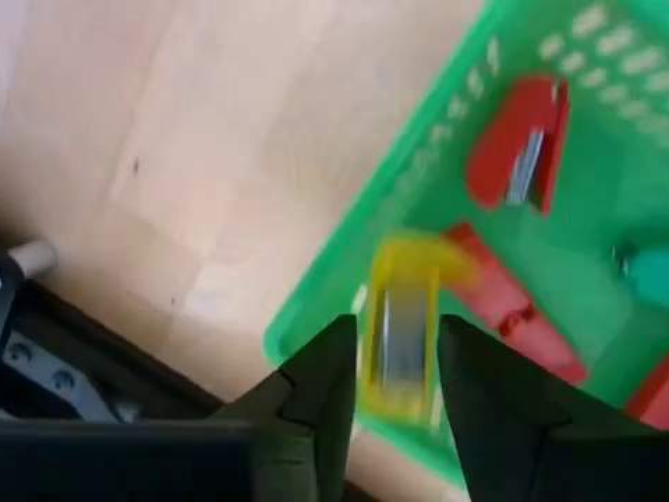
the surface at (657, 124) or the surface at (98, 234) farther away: surface at (98, 234)
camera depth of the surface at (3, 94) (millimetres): 176
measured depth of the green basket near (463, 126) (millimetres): 142
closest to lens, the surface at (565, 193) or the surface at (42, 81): surface at (565, 193)
